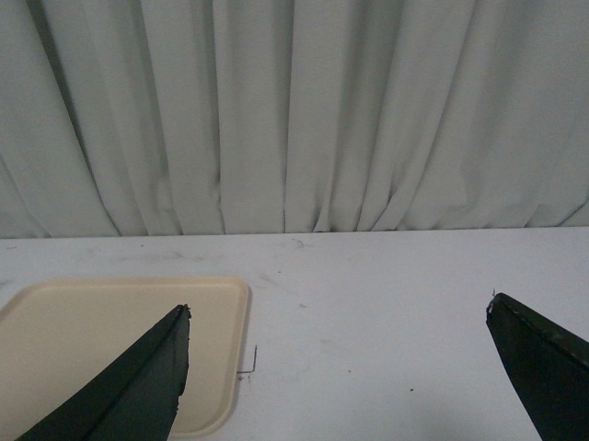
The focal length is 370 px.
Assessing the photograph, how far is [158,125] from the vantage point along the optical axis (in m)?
0.503

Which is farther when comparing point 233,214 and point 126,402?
point 233,214

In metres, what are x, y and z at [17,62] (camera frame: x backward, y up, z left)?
(-0.440, 0.197, 0.336)

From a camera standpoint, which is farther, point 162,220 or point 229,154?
point 162,220

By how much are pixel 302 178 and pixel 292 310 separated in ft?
0.647

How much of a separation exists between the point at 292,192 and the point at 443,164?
0.767 ft

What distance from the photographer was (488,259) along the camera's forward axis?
0.566 metres

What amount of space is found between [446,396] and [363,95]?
0.375 m

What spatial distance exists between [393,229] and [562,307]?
0.261 meters

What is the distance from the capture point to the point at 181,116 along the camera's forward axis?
48.4cm

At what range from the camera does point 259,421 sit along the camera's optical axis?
342mm

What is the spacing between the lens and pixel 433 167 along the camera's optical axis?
557mm

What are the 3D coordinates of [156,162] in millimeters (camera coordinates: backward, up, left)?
(-532, 91, 201)

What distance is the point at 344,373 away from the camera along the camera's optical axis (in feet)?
1.275

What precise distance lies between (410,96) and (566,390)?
466mm

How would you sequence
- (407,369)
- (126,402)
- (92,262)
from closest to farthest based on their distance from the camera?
1. (126,402)
2. (407,369)
3. (92,262)

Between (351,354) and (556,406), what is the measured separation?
34.9 centimetres

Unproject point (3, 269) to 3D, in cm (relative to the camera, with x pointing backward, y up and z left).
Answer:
(-54.8, -6.8, 44.1)

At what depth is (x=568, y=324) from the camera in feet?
1.472

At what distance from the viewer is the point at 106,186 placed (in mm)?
557

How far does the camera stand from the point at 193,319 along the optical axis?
0.453 metres

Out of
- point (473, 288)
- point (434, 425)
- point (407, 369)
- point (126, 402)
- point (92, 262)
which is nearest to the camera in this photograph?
point (126, 402)

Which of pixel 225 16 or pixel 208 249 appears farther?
pixel 208 249
